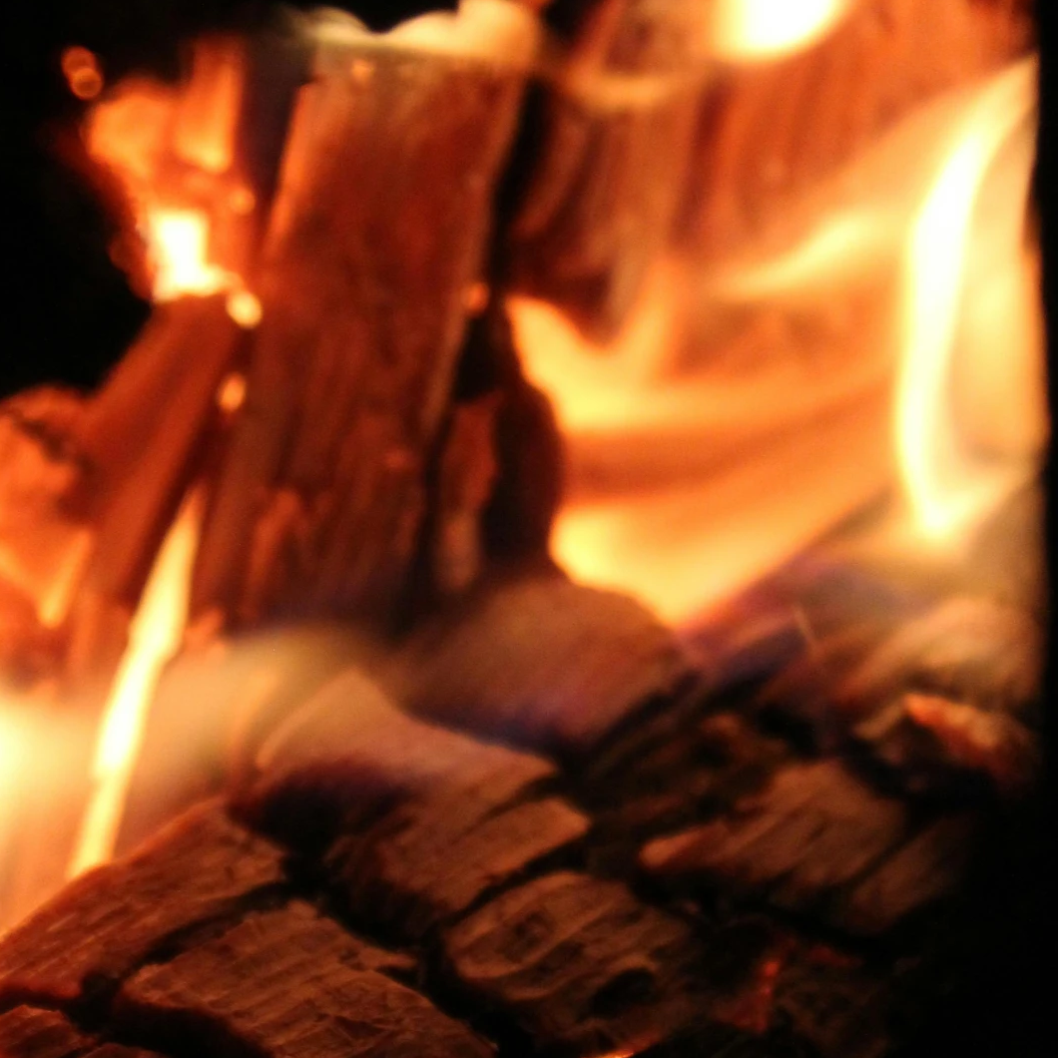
[request] depth from camera for the burning wood chunk @ (362, 315)
Options: 2445 mm | 525 mm | 1133 mm | 243 mm
[reply] 525 mm
